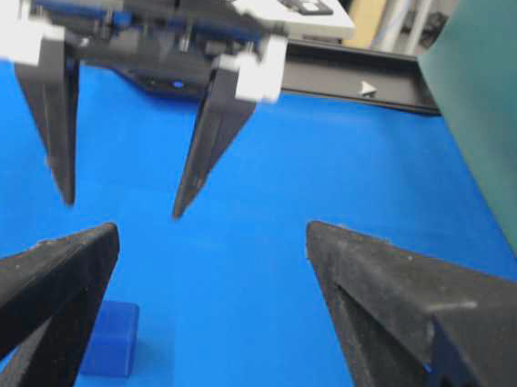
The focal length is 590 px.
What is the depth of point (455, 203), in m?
0.656
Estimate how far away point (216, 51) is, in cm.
26.3
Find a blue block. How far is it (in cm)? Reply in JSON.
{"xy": [109, 353], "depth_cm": 40.9}
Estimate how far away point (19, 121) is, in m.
0.648
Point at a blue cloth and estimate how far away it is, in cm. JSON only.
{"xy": [237, 327], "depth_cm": 48.4}
